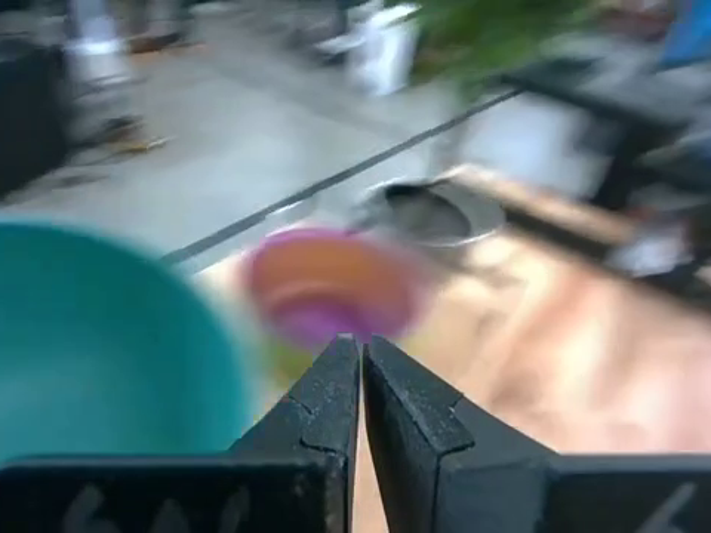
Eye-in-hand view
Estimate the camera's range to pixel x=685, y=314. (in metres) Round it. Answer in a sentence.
Pixel x=685, y=314 sits 0.68 m from the camera.
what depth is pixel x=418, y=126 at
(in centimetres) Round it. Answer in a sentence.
In this image, the depth of pixel x=418, y=126 is roughly 351 cm.
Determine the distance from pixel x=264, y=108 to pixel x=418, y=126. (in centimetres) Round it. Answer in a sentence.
The actual distance between pixel x=264, y=108 and pixel x=418, y=126 is close to 111 cm.
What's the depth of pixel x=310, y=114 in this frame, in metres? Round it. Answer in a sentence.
In this image, the depth of pixel x=310, y=114 is roughly 3.41 m.
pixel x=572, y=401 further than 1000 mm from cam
Nope.
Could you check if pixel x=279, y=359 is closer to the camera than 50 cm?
Yep.
